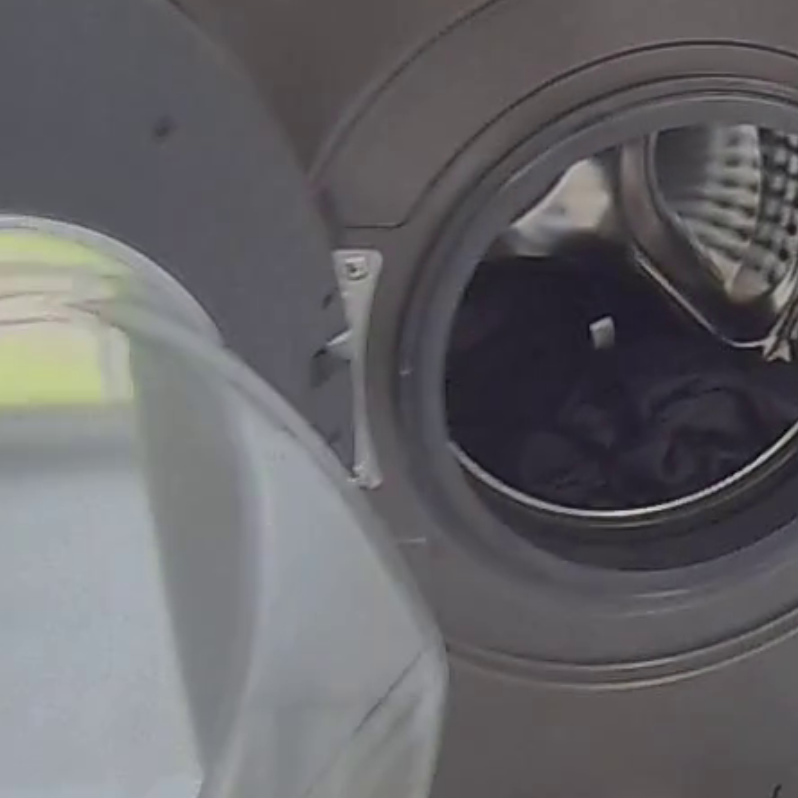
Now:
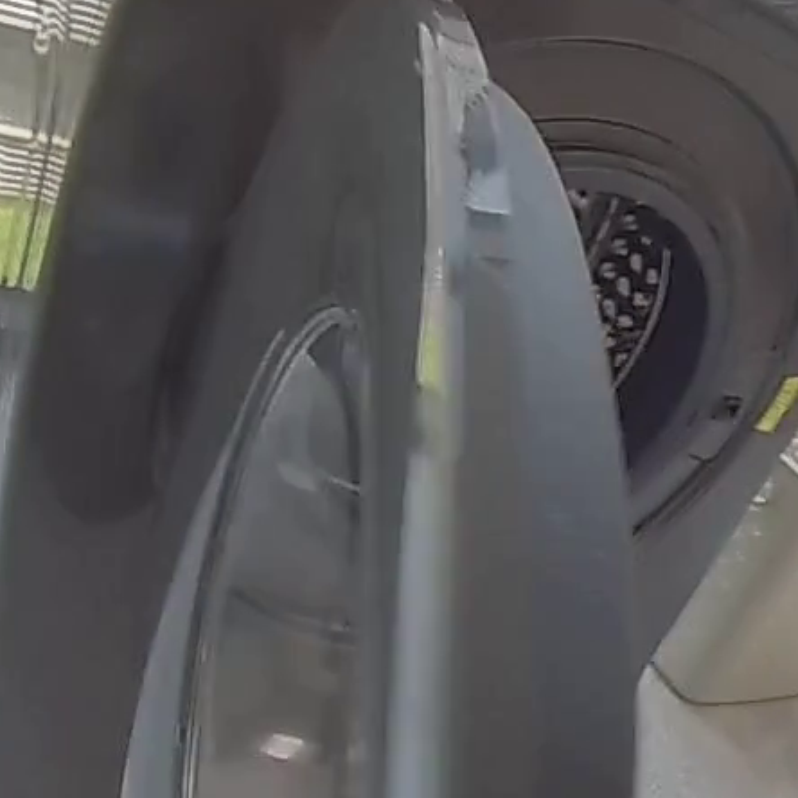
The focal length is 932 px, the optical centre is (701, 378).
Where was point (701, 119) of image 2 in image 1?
out of view
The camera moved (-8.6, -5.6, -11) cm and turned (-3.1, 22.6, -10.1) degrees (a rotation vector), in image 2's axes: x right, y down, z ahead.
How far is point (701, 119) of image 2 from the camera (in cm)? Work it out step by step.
Match in image 1: out of view, so can't triangulate
Depth ≈ 54.0 cm
